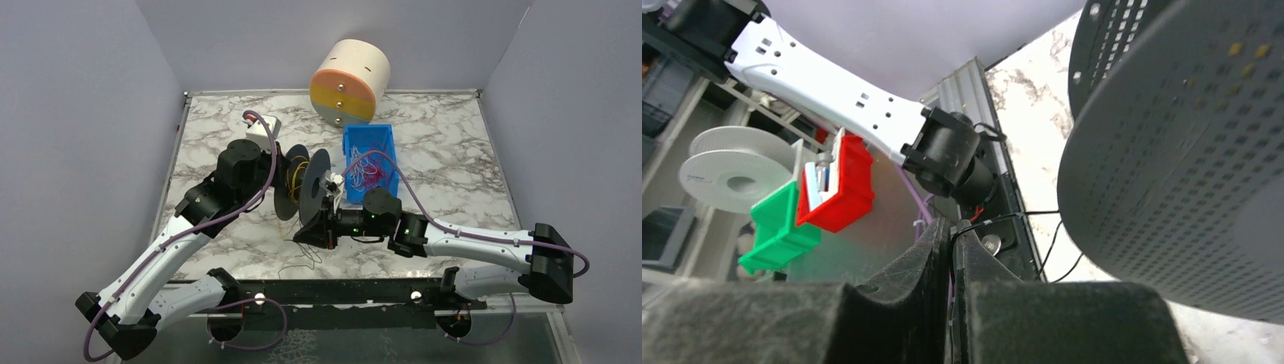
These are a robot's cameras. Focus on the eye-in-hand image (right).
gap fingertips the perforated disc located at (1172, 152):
3.6 inches.
